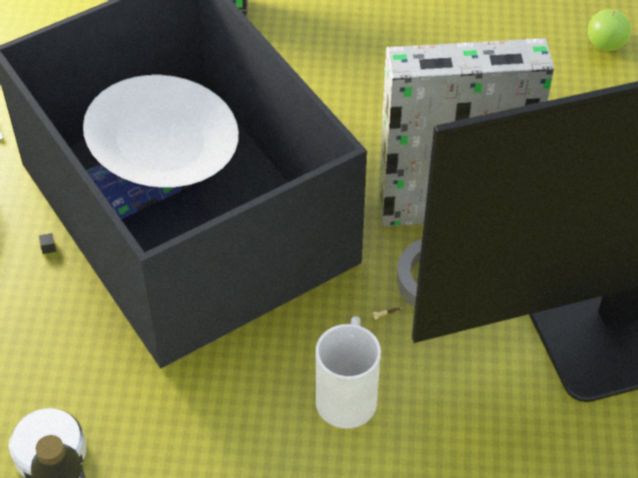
Side to side, the width of the mug at <347, 359> is about 0.07 meters.
The distance from the camera to the block at <47, 243> is 1.67 meters.
From where the picture was taken, the mug at <347, 359> is about 1.54 meters away.
The plate at <160, 130> has a width of 0.19 meters.
Looking through the camera, the plate at <160, 130> is about 1.66 meters away.
